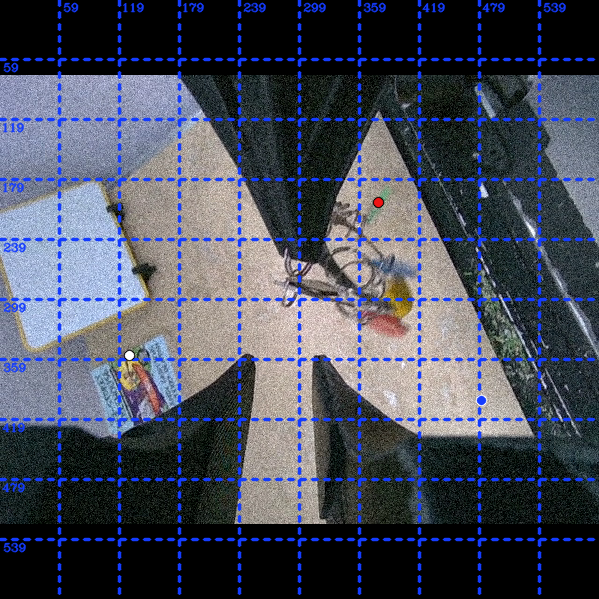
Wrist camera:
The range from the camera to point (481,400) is 17 inches.
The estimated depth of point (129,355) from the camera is 26 inches.
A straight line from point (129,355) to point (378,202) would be 20 inches long.
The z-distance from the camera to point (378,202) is 20 inches.
